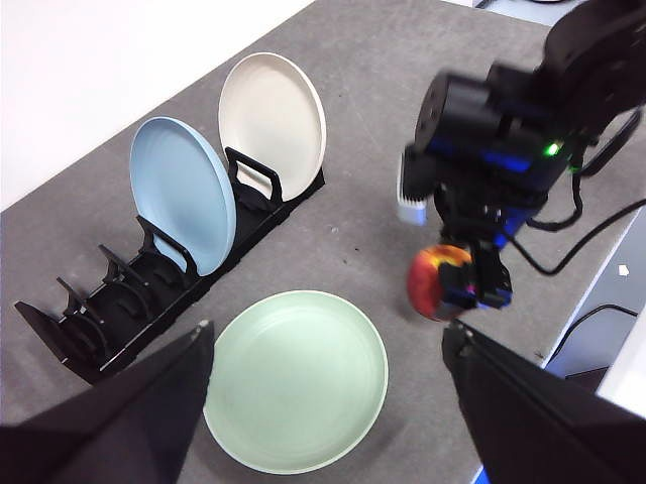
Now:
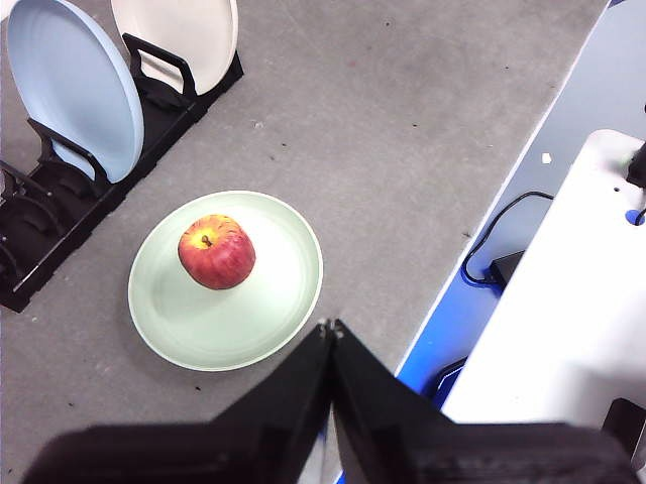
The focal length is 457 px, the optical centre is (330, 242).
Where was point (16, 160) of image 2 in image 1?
[120, 248]
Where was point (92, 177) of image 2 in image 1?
[183, 270]
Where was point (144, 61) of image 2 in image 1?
[241, 170]
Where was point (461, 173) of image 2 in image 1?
[533, 291]
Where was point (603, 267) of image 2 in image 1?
out of view
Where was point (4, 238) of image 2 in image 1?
[101, 321]
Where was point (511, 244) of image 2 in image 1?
[584, 360]
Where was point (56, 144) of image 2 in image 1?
[156, 238]
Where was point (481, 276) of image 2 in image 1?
hidden
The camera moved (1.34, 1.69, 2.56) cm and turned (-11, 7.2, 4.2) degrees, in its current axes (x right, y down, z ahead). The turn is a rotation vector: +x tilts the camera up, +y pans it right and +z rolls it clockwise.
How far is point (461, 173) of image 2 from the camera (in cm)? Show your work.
In image 1: (533, 291)
Lens distortion: small
Corrected for the turn = (533, 291) rotated by (11, -7.2, -4.2) degrees = (467, 190)
Parallax in y = 190 - 173 = 17 px
Pixels from centre = 190 - 242 = -52 px
Depth = (focal length * move down - pixels from centre * move ahead) / parallax = (457 * 1.69 - (-52) * 2.56) / 17 = (772.33 - (-133.12)) / 17 = 905.45 / 17 = 53.3 cm
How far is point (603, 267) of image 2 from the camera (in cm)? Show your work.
In image 1: out of view, so can't triangulate
Estimated depth: about 47.3 cm
